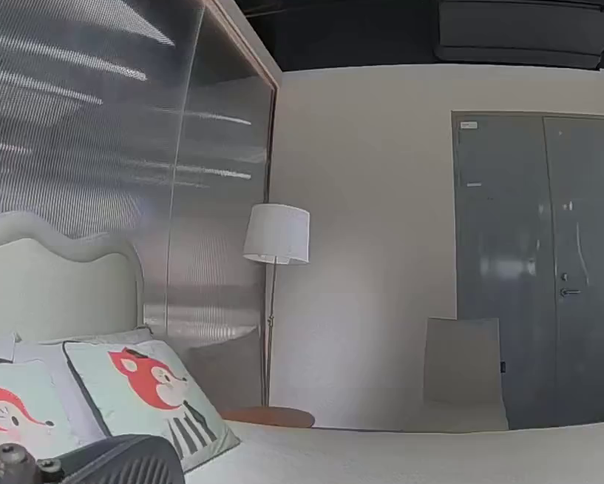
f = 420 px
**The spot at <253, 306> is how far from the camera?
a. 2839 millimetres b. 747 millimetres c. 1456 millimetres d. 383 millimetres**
a.

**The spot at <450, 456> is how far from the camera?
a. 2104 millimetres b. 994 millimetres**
b.

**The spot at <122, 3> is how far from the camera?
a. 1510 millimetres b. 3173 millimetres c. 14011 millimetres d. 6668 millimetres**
a.

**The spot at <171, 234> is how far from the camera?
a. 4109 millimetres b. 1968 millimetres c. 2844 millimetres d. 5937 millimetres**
b.

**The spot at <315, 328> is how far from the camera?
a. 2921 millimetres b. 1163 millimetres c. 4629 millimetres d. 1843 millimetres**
a.

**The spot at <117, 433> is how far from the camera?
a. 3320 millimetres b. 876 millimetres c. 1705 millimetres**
b.

